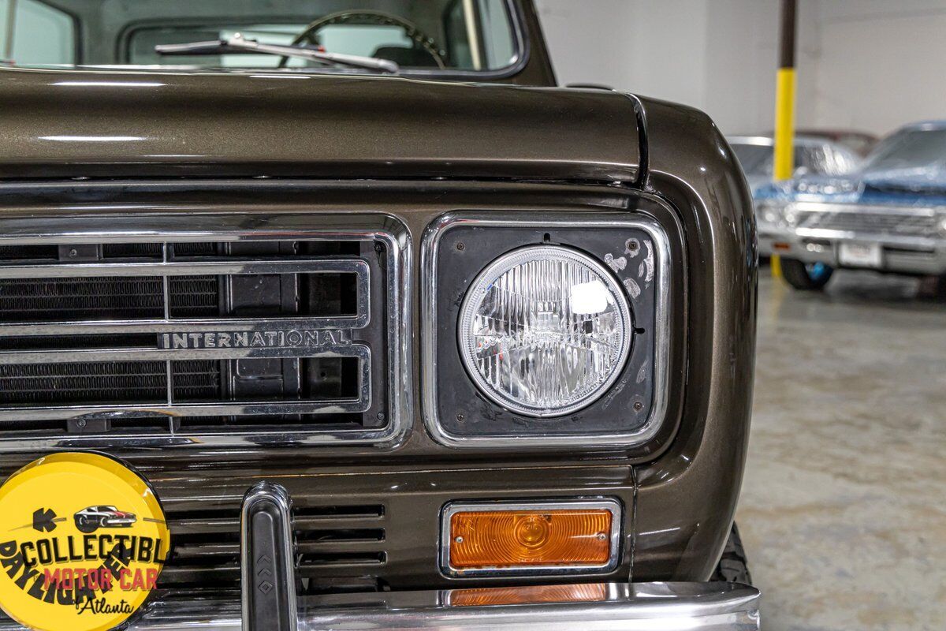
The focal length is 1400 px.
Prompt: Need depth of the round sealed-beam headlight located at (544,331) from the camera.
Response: Around 143.4 centimeters

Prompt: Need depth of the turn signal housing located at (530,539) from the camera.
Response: Around 147.7 centimeters

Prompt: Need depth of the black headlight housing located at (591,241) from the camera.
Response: Around 144.1 centimeters

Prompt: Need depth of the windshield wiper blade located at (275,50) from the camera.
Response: Around 199.7 centimeters

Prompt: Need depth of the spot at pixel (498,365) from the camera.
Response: Around 144.5 centimeters

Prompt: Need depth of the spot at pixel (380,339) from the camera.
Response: Around 143.0 centimeters

